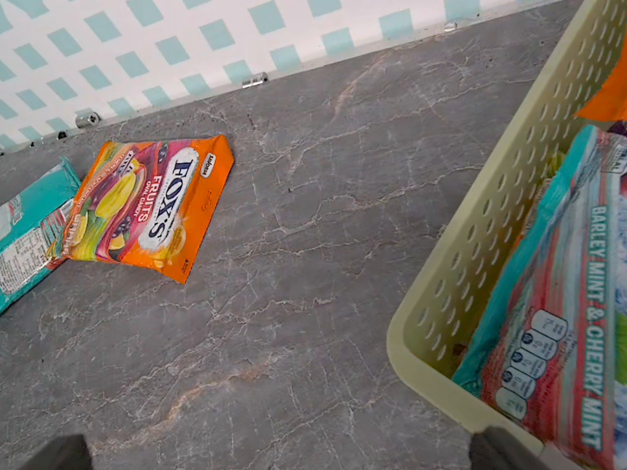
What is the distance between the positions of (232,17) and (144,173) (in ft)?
0.58

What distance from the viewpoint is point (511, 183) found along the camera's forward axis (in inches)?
9.03

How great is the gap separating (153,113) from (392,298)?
1.191 feet

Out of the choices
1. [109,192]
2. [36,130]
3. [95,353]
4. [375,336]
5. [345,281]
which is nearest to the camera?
[375,336]

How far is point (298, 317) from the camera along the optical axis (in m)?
0.31

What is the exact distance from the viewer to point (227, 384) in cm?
30.1

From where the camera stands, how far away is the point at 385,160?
0.34 meters

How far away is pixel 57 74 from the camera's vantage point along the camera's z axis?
0.52m

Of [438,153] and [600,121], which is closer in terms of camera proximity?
[600,121]

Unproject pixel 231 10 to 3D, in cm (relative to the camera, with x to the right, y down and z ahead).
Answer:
(-8.5, -21.5, 43.5)

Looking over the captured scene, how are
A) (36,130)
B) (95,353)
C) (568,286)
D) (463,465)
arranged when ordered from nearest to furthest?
(568,286)
(463,465)
(95,353)
(36,130)

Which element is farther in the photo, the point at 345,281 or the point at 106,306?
the point at 106,306

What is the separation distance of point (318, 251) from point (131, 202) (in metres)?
0.20

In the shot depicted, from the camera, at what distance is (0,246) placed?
0.43 m

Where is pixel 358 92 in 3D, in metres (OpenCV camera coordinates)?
(0.039, -0.120, 0.393)

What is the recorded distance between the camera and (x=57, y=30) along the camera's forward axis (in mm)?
467

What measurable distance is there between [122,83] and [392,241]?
16.12 inches

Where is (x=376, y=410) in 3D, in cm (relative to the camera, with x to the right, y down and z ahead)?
(3.6, 9.5, 26.1)

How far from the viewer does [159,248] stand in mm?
353

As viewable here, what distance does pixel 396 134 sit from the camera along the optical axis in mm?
355

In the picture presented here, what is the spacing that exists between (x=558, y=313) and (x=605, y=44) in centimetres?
17.1

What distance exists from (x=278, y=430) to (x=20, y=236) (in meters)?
0.35

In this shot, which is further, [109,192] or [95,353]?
[109,192]
